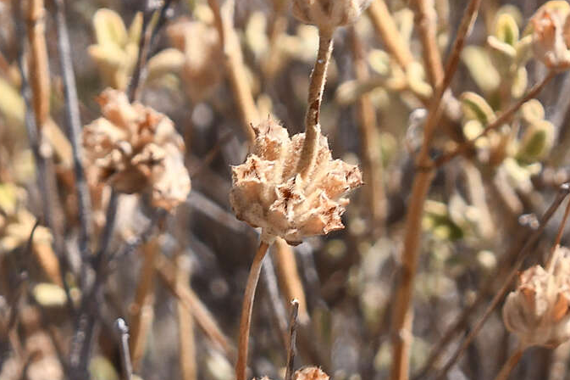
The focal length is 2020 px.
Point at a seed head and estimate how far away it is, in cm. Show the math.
Location: (291, 187)
Edges: (233, 172), (346, 202)
Apparent size = sqrt((346 - 233)^2 + (202 - 172)^2) = 117 px
True size ≈ 1.8 cm
Distance from the camera = focal length * true size / apparent size = 2020 * 1.8 / 117 = 31.1 cm
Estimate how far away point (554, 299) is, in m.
0.349
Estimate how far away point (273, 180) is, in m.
0.311
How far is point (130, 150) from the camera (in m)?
0.383
